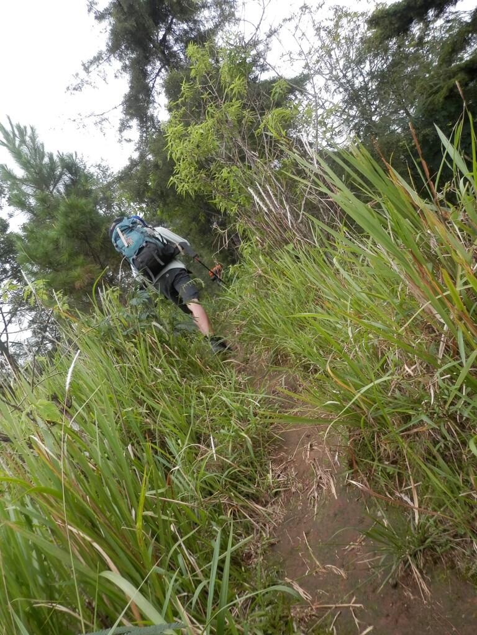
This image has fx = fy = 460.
Question: The dark shorts at pixel (179, 288) vs the point at (346, 531), which is nearer the lens?
Answer: the point at (346, 531)

Question: Length of the straight line joining the teal backpack at pixel (141, 245) and the dark shorts at pixel (179, 288)?
Answer: 0.48 m

Question: Measure how far the hiker at pixel (162, 267) and the trekking pole at pixel (195, 258) are from each other.
Answer: 0.35 m

Question: From the camera's point of view, how much farther is the trekking pole at pixel (195, 258) than the point at (369, 344)?
Answer: 2.27 m

Question: Is the point at (386, 467) further back in the scene than the hiker at pixel (162, 267)? Reply YES or NO.
Answer: NO

